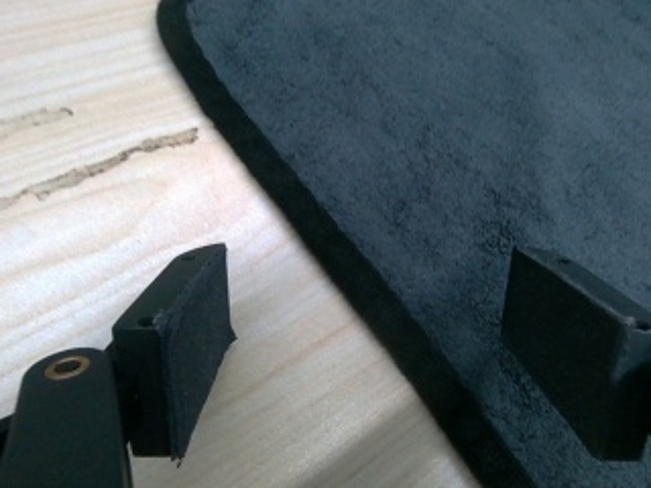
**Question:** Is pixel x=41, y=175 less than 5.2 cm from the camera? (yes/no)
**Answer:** No

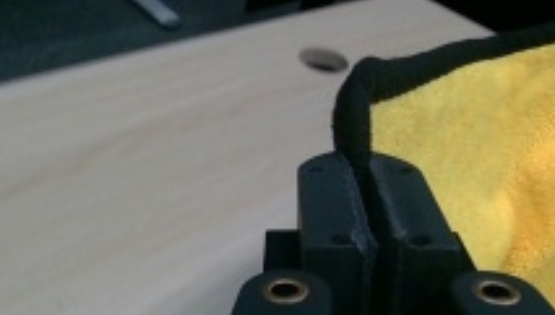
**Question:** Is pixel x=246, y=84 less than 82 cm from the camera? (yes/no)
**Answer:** Yes

